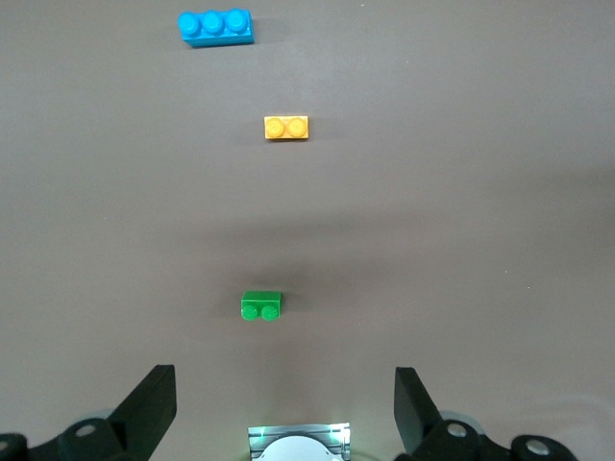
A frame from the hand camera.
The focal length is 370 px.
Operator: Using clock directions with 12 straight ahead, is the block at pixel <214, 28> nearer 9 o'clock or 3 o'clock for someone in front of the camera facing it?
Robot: 3 o'clock
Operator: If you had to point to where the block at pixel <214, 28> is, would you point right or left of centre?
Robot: left
